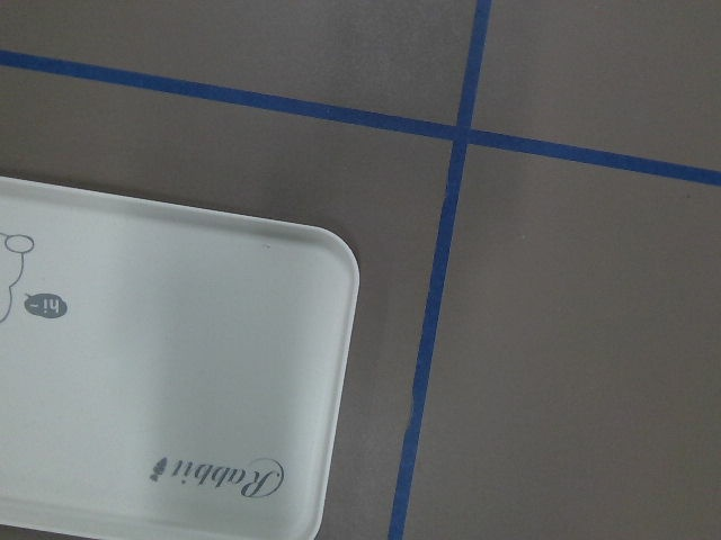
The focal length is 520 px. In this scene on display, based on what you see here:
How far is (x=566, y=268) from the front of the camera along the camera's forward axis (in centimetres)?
35.9

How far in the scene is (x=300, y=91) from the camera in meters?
0.354

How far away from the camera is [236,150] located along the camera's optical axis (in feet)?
1.157

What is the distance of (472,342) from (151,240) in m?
0.228

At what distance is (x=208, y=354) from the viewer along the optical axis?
35.0 centimetres

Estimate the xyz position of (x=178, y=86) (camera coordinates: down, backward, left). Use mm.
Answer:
(-124, -352, 123)

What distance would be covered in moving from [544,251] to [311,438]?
0.205 metres

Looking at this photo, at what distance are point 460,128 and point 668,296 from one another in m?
0.186

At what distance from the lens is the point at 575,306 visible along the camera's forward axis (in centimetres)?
35.9

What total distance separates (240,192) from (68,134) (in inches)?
4.80

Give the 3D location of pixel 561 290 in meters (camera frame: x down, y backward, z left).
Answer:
(0.016, -0.359, -0.139)

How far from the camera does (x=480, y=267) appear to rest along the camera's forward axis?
358mm

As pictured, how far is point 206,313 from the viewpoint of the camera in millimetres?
350

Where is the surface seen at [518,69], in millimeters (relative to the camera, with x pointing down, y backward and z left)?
(-137, -358, -109)

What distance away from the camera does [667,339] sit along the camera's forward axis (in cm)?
36.1

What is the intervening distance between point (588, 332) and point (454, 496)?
0.146 meters

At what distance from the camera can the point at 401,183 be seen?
0.356m

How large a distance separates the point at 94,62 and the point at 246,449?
281 mm
